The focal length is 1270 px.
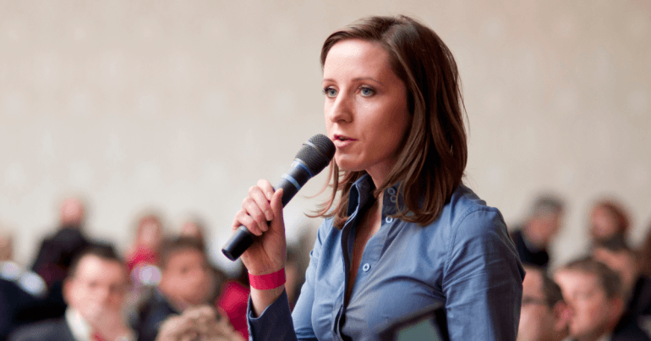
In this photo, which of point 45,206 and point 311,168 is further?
point 45,206

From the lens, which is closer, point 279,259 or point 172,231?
point 279,259

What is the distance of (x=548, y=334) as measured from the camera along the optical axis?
4.32 m

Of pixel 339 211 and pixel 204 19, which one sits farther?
pixel 204 19

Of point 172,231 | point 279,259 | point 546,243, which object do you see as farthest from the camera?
point 172,231

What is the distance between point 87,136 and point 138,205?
992 millimetres

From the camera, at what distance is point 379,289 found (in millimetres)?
2107

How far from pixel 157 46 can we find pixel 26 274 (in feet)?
23.2

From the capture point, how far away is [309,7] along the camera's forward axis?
1427 cm

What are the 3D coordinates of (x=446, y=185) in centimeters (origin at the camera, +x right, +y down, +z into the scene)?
(21, 3, 220)

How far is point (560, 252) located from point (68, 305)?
717 centimetres

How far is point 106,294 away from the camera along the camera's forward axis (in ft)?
20.5

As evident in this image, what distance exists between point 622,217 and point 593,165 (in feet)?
11.6

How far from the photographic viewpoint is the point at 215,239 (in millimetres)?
13898

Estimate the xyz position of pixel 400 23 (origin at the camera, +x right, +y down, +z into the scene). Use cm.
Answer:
(13, -26, 229)

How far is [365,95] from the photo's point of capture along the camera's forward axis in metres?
2.21

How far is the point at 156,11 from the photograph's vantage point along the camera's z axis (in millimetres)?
14430

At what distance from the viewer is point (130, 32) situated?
14477 mm

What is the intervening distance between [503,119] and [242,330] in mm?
7783

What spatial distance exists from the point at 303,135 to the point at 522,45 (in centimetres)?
257

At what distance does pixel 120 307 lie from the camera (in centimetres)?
630

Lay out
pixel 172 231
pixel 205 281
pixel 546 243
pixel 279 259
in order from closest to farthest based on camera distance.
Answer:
1. pixel 279 259
2. pixel 205 281
3. pixel 546 243
4. pixel 172 231

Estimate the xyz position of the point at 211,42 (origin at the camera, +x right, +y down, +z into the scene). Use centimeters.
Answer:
(-128, -144, 1434)
